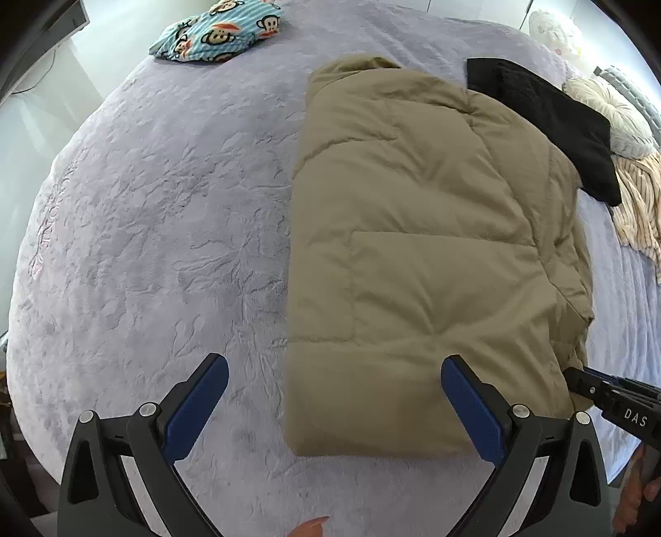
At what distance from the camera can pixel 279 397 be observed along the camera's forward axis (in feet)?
0.646

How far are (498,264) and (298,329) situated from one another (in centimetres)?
12.4

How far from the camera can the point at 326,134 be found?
166mm

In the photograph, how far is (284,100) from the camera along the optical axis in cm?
32.3

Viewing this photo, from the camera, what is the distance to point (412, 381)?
4.62 inches

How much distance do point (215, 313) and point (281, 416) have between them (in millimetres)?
108

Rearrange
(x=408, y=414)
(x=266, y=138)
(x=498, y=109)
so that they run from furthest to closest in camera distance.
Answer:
(x=266, y=138), (x=498, y=109), (x=408, y=414)

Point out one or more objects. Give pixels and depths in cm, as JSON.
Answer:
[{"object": "lavender bedspread", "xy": [165, 248], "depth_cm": 23.2}]

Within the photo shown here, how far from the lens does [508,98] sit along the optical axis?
0.318 meters

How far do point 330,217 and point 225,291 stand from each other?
12.7cm

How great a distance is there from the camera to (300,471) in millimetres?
179

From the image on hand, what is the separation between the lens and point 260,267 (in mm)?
225

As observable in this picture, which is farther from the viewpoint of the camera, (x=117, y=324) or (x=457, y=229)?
(x=117, y=324)

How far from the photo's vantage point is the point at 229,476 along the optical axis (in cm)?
17.1

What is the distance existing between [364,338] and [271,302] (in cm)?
11.2

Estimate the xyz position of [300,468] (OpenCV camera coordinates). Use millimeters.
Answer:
(-27, 164, 180)

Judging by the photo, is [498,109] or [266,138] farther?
[266,138]

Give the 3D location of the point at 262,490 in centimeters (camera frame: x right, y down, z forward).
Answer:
(-6.3, 19.1, 17.0)
